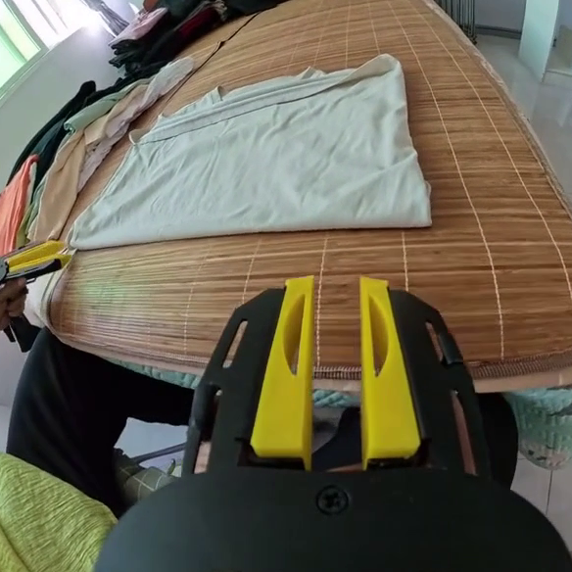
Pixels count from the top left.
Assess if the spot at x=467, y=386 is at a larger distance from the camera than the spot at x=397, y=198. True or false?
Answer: false
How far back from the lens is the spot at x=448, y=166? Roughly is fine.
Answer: roughly 24 cm
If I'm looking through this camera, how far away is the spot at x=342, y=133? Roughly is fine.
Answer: roughly 31 cm
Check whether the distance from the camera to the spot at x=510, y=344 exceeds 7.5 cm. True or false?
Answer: true
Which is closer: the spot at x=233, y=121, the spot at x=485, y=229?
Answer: the spot at x=485, y=229
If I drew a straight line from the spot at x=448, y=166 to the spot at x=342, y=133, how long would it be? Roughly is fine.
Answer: roughly 14 cm
